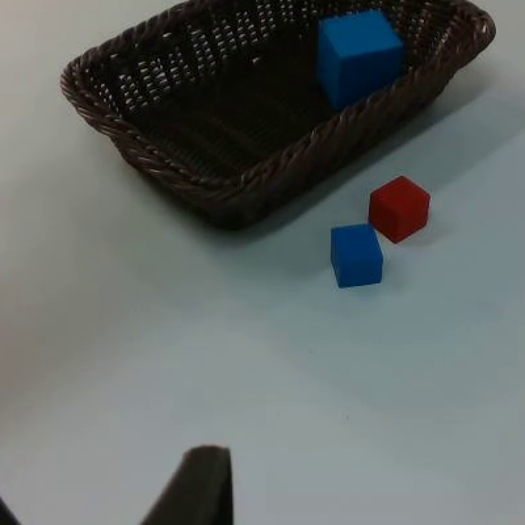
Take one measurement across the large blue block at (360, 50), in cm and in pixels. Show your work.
Real size: about 6.9 cm
Opposite edges: (317, 71), (397, 34)
Apparent size = sqrt((397 - 317)^2 + (71 - 34)^2) = 88 px
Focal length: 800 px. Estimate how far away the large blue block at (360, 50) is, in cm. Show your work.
Depth = focal length * real size / apparent size = 800 * 6.9 / 88 = 62.7 cm
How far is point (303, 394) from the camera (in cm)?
46.9
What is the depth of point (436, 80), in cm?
59.3
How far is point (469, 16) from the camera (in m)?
0.621
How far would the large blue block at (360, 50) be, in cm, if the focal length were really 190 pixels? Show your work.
Depth = focal length * real size / apparent size = 190 * 6.9 / 88 = 14.9 cm
